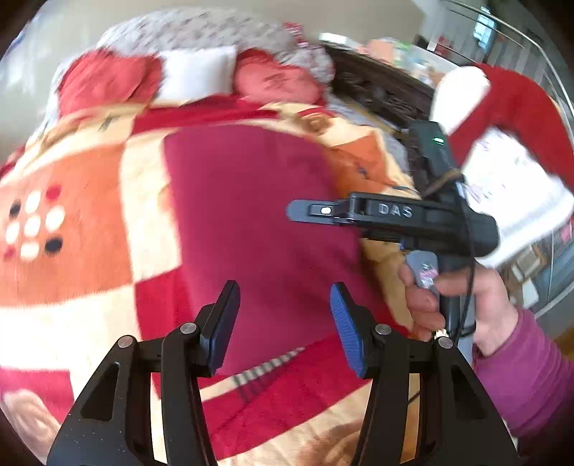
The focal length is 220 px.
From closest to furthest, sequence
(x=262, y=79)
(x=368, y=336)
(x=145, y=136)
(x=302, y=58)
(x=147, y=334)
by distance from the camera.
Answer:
(x=368, y=336) → (x=147, y=334) → (x=145, y=136) → (x=262, y=79) → (x=302, y=58)

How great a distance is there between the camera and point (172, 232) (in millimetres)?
221

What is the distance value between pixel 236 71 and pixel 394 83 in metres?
0.75

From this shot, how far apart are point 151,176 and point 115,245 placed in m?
0.10

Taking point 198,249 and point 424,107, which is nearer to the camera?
point 198,249

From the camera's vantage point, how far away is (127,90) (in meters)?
0.43

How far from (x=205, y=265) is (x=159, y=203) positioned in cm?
12.3

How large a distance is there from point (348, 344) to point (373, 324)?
0.01m

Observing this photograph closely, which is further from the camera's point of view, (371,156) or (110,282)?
(371,156)

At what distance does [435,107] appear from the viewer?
0.47 m

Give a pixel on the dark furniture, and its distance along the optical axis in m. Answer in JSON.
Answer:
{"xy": [373, 90], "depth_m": 0.925}

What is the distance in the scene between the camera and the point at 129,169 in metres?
0.23

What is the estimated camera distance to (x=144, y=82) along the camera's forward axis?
0.45m

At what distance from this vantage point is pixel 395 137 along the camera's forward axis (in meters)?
1.01

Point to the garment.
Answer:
(258, 222)

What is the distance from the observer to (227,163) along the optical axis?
217mm

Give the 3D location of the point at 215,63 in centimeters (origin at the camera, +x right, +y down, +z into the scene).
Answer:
(-24.2, -60.7, 57.8)

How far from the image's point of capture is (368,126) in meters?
0.53

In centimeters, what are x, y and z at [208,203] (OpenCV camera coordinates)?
(-6.9, -2.9, 19.4)

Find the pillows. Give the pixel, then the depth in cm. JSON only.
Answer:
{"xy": [193, 74], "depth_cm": 53.9}
